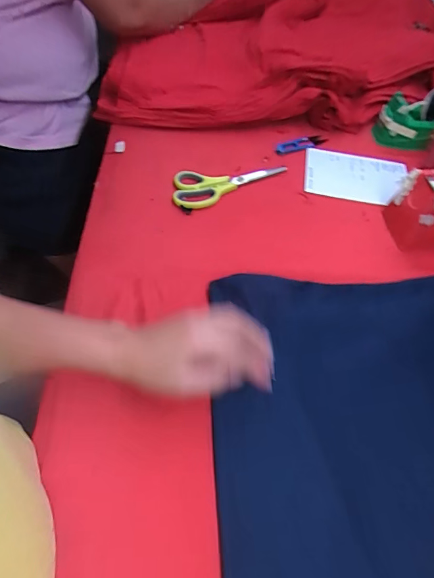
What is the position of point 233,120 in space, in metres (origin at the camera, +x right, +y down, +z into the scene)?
(0.028, -0.282, 0.640)

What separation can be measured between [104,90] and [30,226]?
0.295 metres

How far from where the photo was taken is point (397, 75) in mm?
693

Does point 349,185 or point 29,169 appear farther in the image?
point 29,169

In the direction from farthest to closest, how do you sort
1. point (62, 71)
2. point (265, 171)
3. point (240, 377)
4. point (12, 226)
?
point (12, 226), point (62, 71), point (265, 171), point (240, 377)

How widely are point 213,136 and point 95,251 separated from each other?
293 mm

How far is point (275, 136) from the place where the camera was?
2.122 feet

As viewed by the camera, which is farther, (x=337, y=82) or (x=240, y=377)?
(x=337, y=82)

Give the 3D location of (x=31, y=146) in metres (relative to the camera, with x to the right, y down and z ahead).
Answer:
(-0.334, -0.256, 0.688)

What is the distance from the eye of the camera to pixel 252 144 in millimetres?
629

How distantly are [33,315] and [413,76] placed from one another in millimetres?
749

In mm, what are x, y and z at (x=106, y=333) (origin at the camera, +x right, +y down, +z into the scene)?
(-101, 41, 350)

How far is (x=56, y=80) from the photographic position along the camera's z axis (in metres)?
0.656

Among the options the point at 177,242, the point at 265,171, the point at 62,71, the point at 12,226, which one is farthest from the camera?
the point at 12,226

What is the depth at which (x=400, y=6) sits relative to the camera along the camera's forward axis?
802mm

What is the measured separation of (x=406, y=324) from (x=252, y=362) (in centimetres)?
22.0

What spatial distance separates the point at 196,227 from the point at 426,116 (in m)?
0.469

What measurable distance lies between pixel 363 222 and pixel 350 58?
533 millimetres

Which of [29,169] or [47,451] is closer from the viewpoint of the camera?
[47,451]

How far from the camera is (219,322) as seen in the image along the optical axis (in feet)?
1.173

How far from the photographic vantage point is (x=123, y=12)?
617 millimetres

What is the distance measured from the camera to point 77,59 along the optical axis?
66.1cm

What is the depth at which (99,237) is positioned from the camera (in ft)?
1.690
